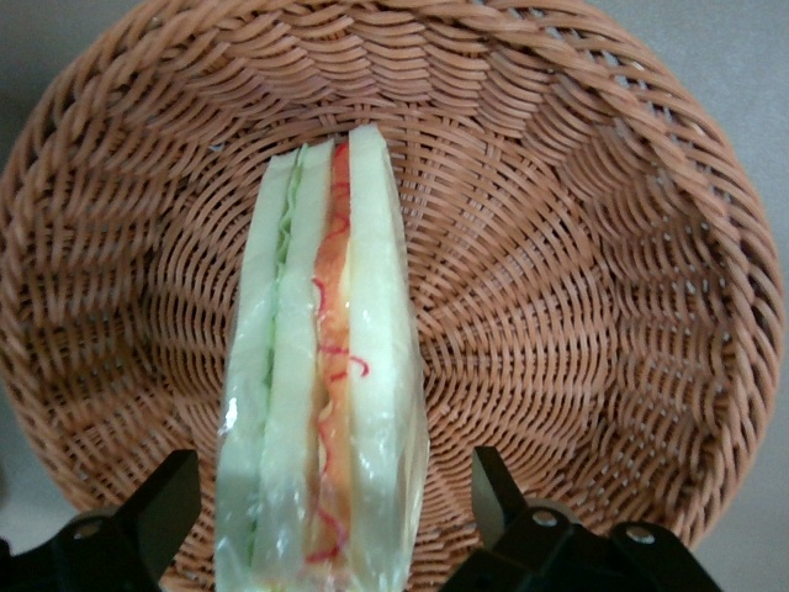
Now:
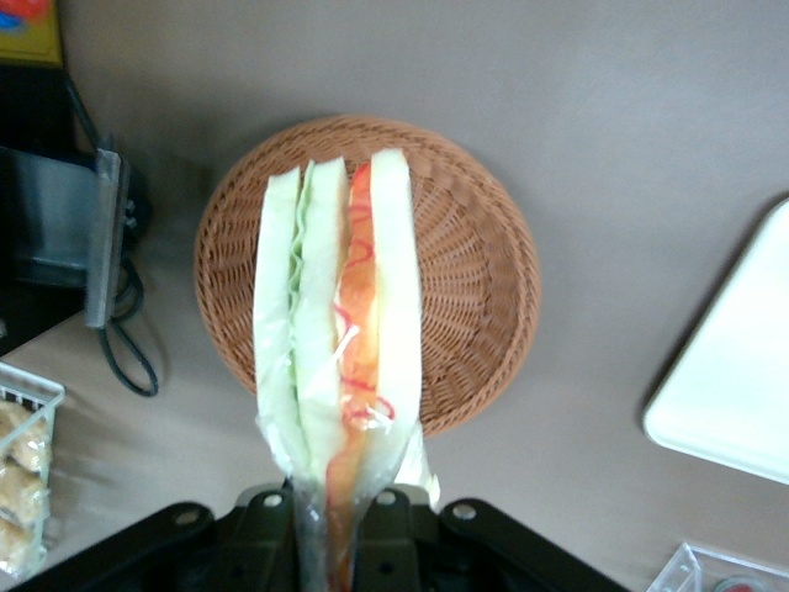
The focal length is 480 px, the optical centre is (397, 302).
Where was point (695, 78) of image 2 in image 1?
out of view
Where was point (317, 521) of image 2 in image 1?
moved
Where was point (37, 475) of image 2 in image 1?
out of view
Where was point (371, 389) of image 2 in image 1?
moved
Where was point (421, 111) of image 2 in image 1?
out of view
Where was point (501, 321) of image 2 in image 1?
[648, 440]
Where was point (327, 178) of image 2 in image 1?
moved
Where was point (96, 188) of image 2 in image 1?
out of view
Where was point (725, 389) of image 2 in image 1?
out of view
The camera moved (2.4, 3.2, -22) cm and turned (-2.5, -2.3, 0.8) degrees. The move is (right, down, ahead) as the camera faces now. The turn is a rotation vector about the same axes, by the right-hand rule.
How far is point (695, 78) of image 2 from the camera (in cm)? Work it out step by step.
Match in image 1: out of view, so can't triangulate
Depth ≈ 35.8 cm
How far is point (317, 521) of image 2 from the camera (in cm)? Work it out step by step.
Match in image 1: it moved, so can't triangulate
Depth ≈ 11.8 cm
